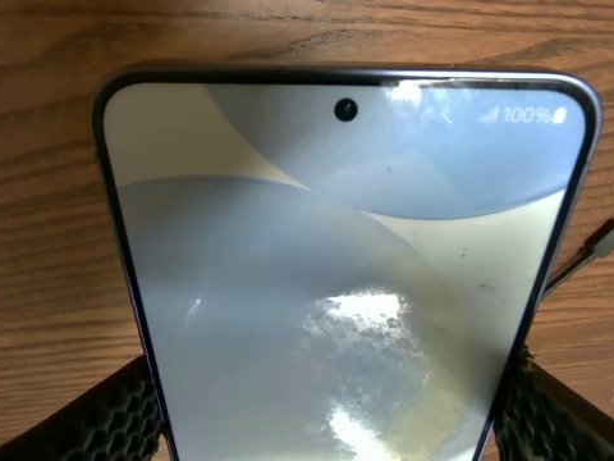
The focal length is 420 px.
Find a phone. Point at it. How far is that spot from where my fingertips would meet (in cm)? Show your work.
Where the fingertips would meet: pixel (307, 378), depth: about 9.5 cm
Phone: pixel (340, 200), depth: about 6.9 cm
Forward = object depth - fingertip depth = 6.9 - 9.5 = -2.6 cm
Right of the fingertips: about 0.6 cm
Down from the fingertips: about -3.9 cm
Total distance = sqrt(forward^2 + right^2 + down^2) = sqrt((-2.6)^2 + 0.6^2 + (-3.9)^2) = 4.7 cm
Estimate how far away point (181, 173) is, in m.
0.067
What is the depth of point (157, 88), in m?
0.062
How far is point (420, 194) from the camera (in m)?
0.069
